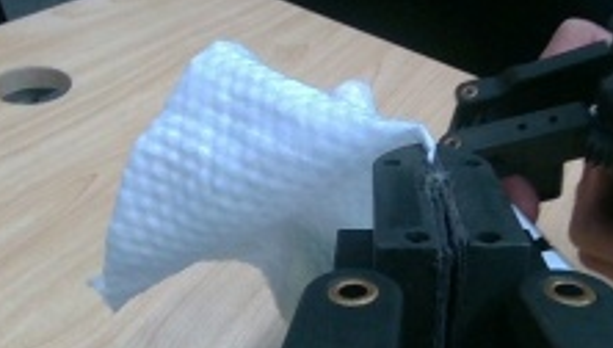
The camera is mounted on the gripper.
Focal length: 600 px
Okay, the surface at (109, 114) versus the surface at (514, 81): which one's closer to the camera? surface at (514, 81)
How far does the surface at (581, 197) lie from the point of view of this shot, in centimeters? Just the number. 22.3
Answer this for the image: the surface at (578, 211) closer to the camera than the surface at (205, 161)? No
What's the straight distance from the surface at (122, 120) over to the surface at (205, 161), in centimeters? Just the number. 29.4
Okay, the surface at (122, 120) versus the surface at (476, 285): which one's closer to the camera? surface at (476, 285)
